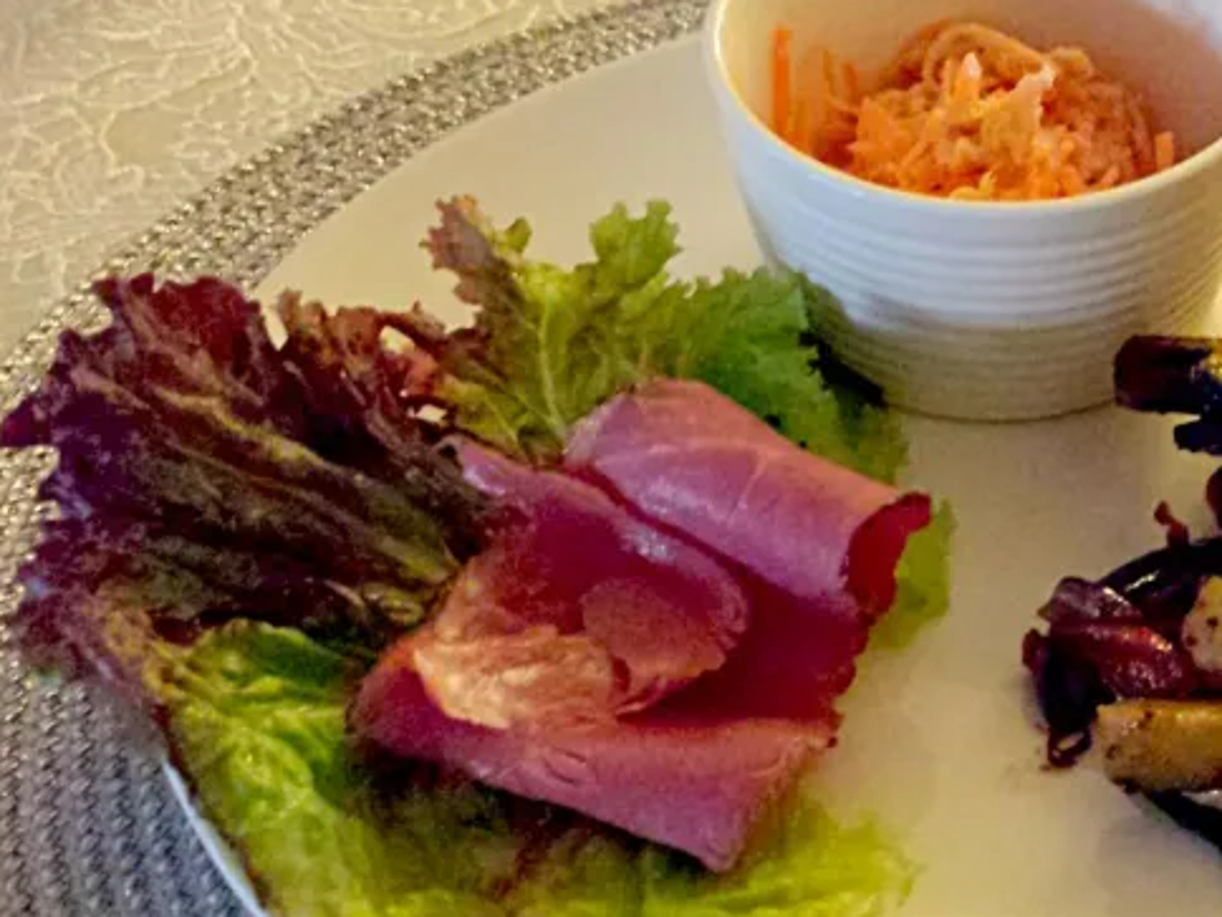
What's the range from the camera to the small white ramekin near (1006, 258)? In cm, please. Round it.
43 cm.
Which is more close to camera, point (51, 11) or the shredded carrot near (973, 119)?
The shredded carrot near (973, 119).
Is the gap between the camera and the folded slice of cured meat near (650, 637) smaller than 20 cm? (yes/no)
No.
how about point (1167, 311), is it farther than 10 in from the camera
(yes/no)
Yes.
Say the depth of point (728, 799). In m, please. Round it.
0.38 m.
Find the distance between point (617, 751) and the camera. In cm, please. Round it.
38 cm.
